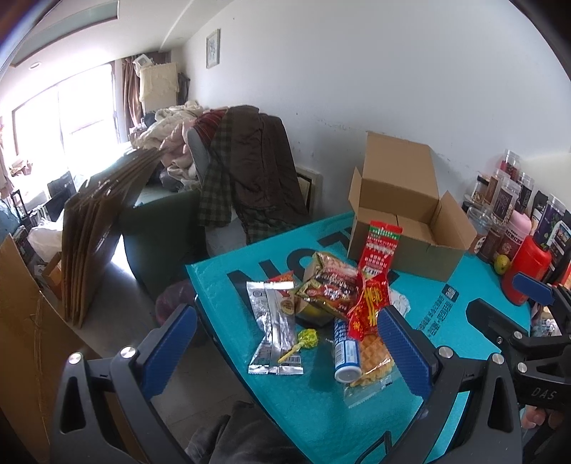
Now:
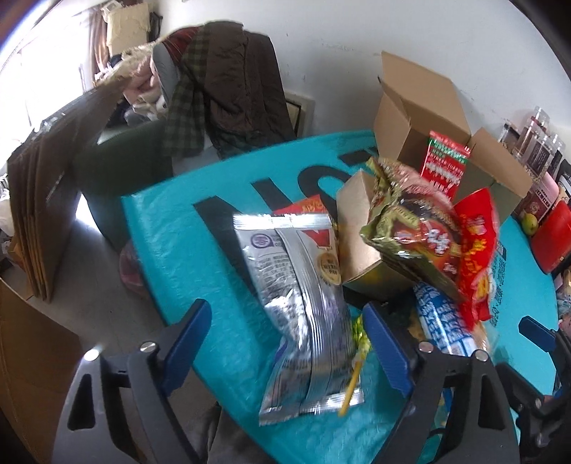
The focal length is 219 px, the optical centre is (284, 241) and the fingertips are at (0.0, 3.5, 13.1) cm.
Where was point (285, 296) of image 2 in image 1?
[264, 315]
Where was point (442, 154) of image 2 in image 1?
[378, 236]
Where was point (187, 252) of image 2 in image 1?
[223, 297]
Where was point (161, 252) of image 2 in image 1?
[210, 296]
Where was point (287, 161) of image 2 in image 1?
[283, 246]
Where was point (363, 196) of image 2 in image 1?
[312, 272]
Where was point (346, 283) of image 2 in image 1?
[297, 314]
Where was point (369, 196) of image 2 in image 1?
[315, 272]
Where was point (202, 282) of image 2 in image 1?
[229, 310]
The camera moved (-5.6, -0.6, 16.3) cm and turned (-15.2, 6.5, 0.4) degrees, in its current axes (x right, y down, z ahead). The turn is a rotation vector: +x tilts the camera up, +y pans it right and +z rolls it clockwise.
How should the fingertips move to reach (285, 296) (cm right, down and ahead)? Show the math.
In image 1: (264, 315)
Lens distortion: small
With the camera's turn undone = (264, 315) rotated by (15.2, -6.5, -0.4) degrees = (240, 255)
Shift in x = 240 - 285 = -45 px
Pixels from centre = 240 - 284 = -44 px
Depth = (focal length × move right - pixels from centre × move ahead) / shift = (219 × (-5.6) - (-44) × 16.3) / (-45) = (-1226.4 - (-717.2)) / (-45) = -509.2 / (-45) = 11.3 cm
Right of the camera = (x - centre x) × depth / focal length = (285 - 284) × 11.3 / 219 = 0.1 cm
Down from the camera = (y - centre y) × depth / focal length = (296 - 241) × 11.3 / 219 = 2.8 cm
Offset = (right, down, depth) - fingertips = (0.1, 2.8, 11.3) - (0.0, 3.5, 13.1) = (0.1, -0.7, -1.8) cm
Would the fingertips close on that exact spot? yes
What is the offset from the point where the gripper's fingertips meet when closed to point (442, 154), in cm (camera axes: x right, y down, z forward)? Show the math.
In image 1: (378, 236)
Lens distortion: too large to triangulate
Depth by eye ≈ 18.0 cm
Right of the camera ≈ 17.2 cm
Down from the camera ≈ -9.5 cm
Offset = (right, down, depth) - fingertips = (17.2, -9.5, 18.0) - (0.0, 3.5, 13.1) = (17.2, -13.0, 4.9) cm
Would the fingertips close on that exact spot? no
